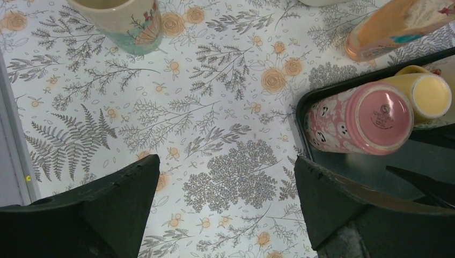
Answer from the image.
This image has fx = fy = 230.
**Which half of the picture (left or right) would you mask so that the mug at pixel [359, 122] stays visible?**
left

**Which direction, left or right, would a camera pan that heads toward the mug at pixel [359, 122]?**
right

